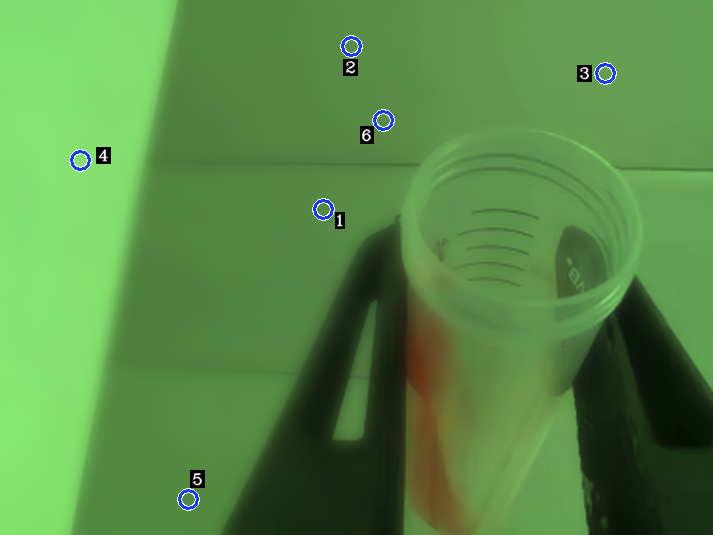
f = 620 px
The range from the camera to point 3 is 1.062 m.
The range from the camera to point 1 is 1.135 m.
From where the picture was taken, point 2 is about 1.152 m away.
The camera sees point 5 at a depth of 0.884 m.
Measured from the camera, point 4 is 0.339 m away.
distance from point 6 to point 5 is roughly 0.708 m
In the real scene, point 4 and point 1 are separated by 0.802 m, point to point.
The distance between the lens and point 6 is 1.143 m.
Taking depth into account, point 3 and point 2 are 0.466 m apart.
